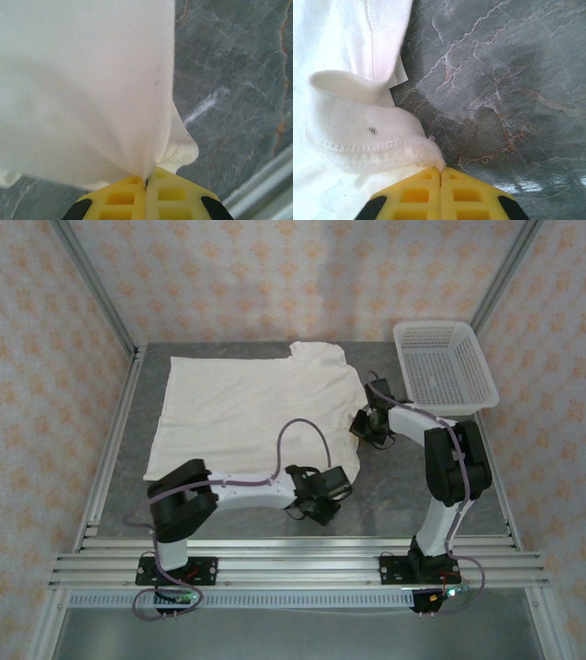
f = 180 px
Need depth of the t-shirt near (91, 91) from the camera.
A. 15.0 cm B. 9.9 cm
B.
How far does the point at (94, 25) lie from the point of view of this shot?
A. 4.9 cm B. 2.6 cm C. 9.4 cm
C.
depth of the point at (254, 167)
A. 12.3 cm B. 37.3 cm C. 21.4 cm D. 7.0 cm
A.
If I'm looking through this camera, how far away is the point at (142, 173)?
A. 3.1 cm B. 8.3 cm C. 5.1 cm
B.
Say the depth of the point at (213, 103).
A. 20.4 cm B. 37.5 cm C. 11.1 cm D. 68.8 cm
C.
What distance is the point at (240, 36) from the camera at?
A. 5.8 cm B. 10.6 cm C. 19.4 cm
B.
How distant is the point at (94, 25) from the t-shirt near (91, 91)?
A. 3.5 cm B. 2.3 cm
A.
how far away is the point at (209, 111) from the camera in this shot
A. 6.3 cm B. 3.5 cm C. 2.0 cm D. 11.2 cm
D.
